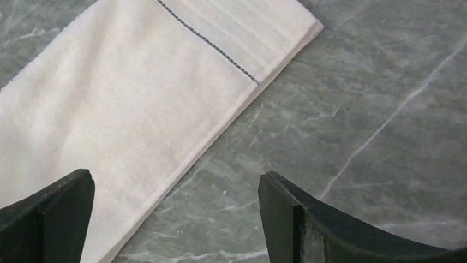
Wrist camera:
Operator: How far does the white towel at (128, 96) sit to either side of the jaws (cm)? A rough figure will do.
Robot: 4 centimeters left or so.
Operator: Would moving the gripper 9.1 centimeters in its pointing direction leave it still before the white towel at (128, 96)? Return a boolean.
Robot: true
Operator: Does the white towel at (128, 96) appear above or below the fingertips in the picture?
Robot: In the picture, the white towel at (128, 96) is above the fingertips.
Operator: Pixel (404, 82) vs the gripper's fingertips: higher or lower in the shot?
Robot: Pixel (404, 82) is higher in the shot.
